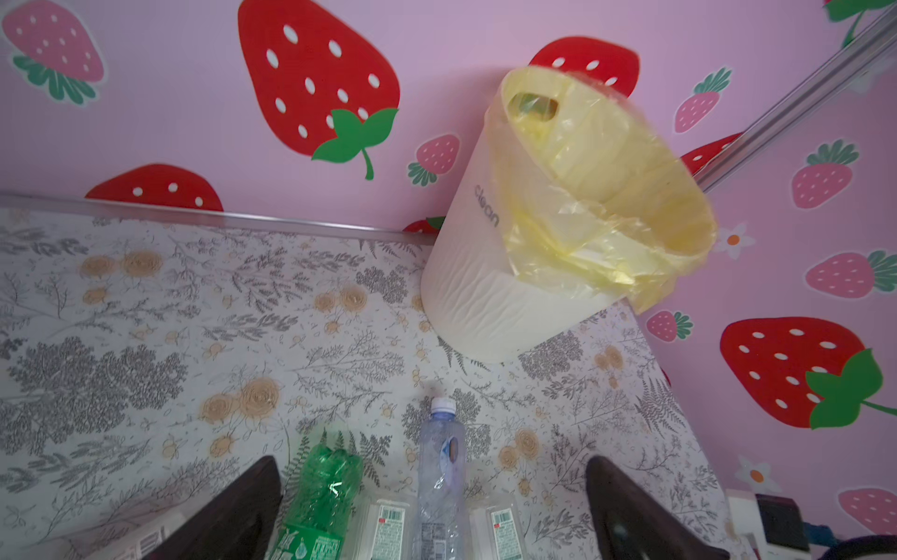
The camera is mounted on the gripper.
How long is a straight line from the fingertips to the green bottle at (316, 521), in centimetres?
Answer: approximately 27 centimetres
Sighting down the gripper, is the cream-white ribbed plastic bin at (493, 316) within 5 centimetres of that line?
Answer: nope
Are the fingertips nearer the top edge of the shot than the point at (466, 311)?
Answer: nope
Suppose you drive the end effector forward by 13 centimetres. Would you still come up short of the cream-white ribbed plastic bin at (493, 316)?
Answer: yep
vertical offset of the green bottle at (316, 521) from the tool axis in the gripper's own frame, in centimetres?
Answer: 22 centimetres down
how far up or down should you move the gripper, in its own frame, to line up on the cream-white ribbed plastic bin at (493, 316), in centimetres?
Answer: 11 centimetres down
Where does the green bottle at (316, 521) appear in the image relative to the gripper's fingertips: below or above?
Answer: below
